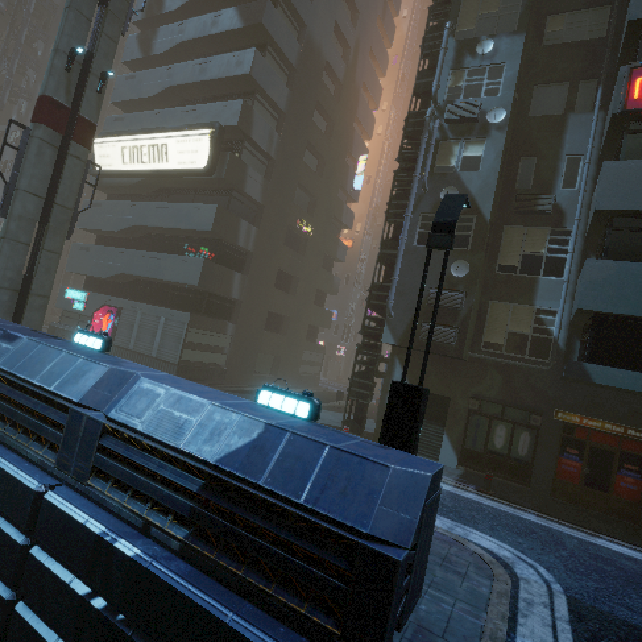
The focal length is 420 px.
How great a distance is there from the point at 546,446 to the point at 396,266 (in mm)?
8047

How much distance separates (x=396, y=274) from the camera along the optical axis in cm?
1605

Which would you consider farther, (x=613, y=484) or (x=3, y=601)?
(x=613, y=484)

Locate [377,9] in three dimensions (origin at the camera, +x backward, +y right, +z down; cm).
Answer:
(-3475, 463, -2589)

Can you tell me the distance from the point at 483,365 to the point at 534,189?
7.00m

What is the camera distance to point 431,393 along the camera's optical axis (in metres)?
17.1

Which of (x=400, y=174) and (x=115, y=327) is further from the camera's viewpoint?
(x=115, y=327)

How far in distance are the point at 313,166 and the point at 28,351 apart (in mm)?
25617

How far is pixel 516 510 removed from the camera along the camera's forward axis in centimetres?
1268

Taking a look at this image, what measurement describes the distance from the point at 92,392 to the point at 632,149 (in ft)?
52.3

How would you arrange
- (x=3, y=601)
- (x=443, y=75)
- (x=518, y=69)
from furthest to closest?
(x=443, y=75), (x=518, y=69), (x=3, y=601)

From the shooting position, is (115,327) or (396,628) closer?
(396,628)

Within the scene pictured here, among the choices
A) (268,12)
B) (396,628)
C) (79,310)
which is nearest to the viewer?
(396,628)

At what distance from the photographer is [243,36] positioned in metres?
24.0

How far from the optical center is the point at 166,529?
253 inches

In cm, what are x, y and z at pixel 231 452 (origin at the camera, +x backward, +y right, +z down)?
(-642, -138, 201)

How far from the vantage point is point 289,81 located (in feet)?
86.5

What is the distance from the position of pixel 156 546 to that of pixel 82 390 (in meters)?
3.48

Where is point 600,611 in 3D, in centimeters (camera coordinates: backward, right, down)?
(-769, 475, 495)

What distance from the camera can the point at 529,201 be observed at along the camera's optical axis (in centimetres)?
1614

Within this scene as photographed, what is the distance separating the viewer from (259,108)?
24439 mm

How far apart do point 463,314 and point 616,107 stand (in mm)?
7574

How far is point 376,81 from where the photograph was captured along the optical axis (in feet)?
121
